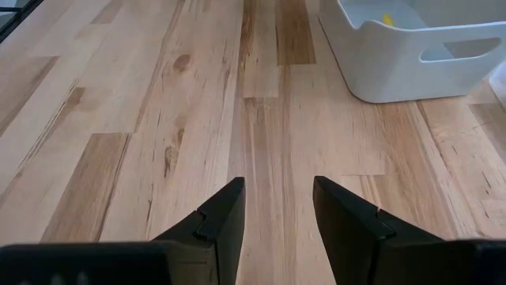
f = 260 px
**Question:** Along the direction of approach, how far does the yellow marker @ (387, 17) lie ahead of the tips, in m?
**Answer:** Around 0.260 meters

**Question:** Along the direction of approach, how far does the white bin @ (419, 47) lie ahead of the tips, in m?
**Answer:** Around 0.104 meters

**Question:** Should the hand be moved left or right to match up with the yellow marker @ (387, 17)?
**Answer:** Right

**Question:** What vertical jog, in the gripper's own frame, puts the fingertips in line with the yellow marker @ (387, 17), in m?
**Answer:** Up 0.092 meters

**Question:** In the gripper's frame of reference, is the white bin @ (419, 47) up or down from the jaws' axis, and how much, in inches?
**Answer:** Up 2.2 inches

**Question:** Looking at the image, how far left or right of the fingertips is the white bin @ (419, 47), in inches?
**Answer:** Right 4.3 inches

